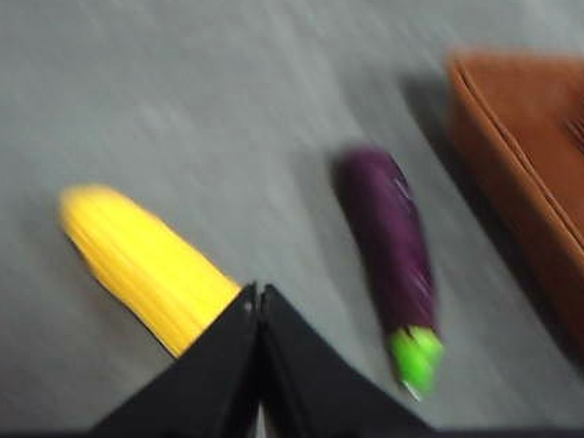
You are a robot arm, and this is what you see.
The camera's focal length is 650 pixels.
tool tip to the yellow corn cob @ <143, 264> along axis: 17 centimeters.
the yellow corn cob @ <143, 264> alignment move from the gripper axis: Left 6 centimeters, then down 8 centimeters.
